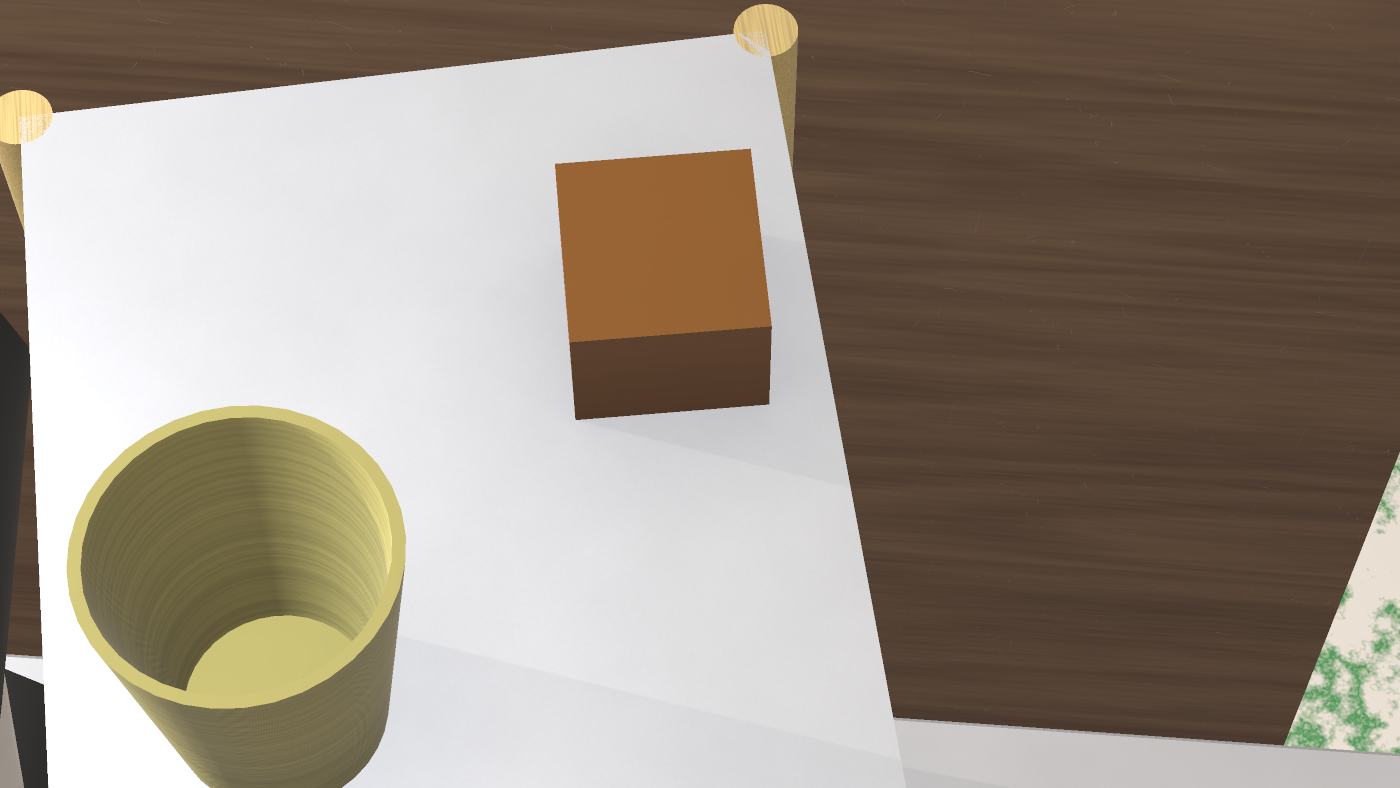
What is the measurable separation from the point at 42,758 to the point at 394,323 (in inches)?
14.90

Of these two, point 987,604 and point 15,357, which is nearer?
point 15,357

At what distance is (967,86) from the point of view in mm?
1338

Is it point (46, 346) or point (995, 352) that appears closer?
point (46, 346)

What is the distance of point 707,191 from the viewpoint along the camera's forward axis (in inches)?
30.72

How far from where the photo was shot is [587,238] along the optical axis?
77.4 centimetres

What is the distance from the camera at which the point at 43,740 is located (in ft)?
3.685

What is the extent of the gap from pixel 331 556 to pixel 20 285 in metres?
0.850

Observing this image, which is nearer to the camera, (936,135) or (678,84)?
(678,84)

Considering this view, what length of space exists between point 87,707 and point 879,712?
0.187m

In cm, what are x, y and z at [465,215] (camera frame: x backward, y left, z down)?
(-82.2, 6.1, -4.6)

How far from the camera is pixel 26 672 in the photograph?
1.300m

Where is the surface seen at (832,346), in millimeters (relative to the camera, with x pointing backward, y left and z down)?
(-1534, -64, -23)

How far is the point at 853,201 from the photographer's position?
55.97 inches

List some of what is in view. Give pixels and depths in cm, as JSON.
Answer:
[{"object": "cup", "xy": [247, 593], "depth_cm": 75.2}]

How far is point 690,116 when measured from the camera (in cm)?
83.7

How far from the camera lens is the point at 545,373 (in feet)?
2.622

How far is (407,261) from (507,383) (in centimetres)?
4.5
